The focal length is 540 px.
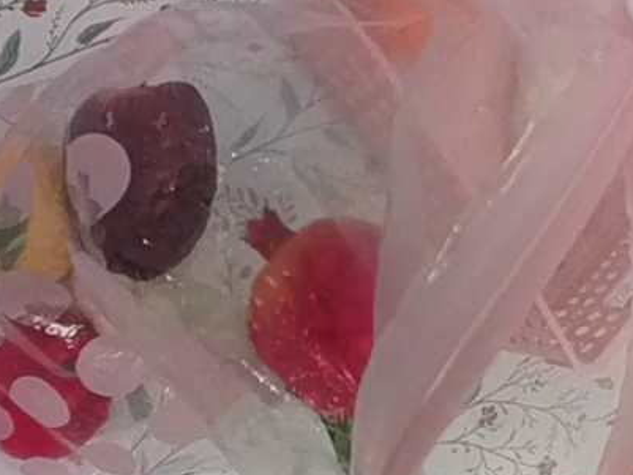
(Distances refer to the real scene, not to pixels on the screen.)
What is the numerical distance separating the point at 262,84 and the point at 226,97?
0.073 ft

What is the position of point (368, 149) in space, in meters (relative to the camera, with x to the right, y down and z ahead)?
(0.030, -0.051, 0.307)

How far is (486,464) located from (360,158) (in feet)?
0.715

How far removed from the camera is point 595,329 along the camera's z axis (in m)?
0.336

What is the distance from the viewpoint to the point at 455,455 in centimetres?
32.1

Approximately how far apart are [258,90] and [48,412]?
0.203 metres

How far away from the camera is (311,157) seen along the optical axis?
0.995 feet

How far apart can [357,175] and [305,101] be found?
53 mm

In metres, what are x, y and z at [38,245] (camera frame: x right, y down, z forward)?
(-0.114, 0.002, 0.202)

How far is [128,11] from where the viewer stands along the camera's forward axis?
0.303m

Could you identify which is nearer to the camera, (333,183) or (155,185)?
(155,185)

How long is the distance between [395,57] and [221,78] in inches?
3.99

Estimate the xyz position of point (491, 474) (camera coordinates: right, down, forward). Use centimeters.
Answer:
(11.7, 16.1, 32.7)

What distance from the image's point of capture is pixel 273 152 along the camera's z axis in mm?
300

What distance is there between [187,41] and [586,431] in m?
0.379

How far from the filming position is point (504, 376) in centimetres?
33.7

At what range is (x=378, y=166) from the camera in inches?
12.02

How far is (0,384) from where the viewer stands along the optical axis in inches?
7.31

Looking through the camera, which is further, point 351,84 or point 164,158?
point 351,84

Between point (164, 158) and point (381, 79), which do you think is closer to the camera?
point (164, 158)

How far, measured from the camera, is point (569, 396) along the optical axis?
0.344 metres
